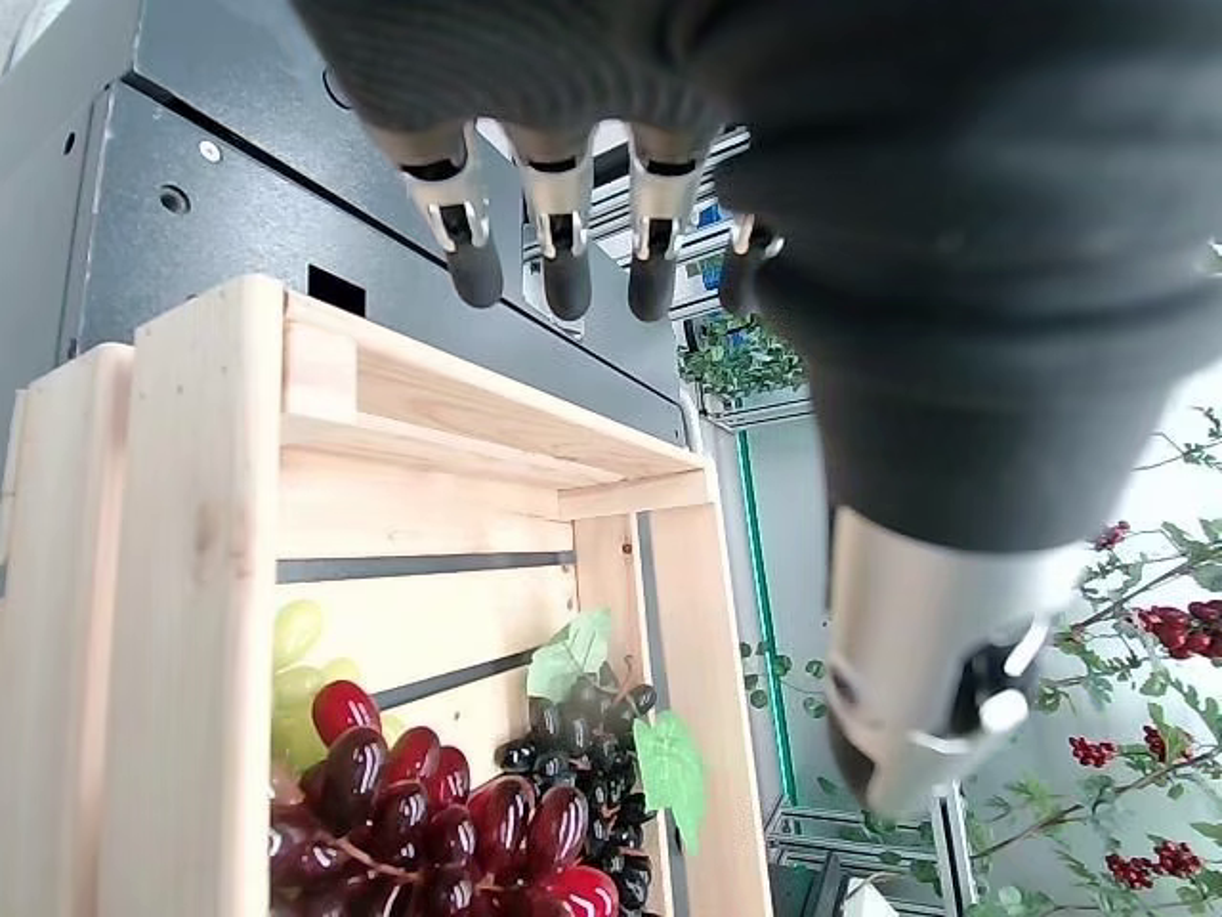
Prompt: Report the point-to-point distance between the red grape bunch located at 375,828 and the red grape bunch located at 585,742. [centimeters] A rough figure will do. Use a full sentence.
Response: The real-world distance between the red grape bunch located at 375,828 and the red grape bunch located at 585,742 is approximately 20 cm.

